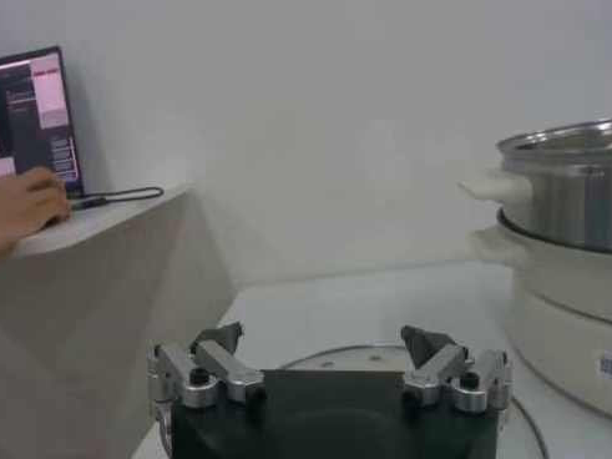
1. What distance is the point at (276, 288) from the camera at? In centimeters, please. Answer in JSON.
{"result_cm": 72.0}
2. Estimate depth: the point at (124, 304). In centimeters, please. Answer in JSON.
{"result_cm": 80.2}
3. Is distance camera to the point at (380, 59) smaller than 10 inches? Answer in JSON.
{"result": false}
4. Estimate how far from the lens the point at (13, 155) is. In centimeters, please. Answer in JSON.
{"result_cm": 75.8}
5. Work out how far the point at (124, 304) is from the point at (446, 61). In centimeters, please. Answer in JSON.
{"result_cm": 72.5}
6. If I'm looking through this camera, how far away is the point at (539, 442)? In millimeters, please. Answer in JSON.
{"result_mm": 316}
